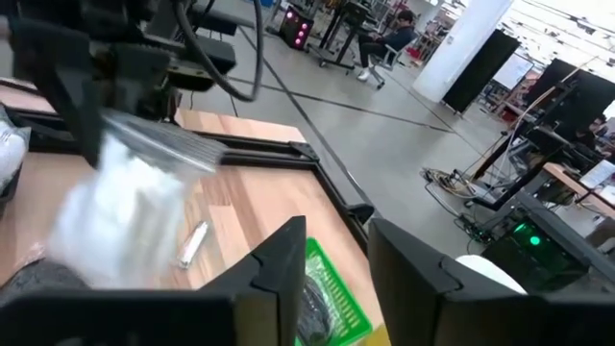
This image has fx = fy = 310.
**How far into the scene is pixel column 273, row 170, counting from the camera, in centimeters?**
66.1cm

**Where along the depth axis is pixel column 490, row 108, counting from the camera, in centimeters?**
612.9cm

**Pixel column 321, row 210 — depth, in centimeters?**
63.0cm

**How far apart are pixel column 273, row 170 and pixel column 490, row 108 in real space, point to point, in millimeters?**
6725mm

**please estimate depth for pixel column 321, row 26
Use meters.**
5.138m

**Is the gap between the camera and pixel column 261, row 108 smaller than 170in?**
Yes

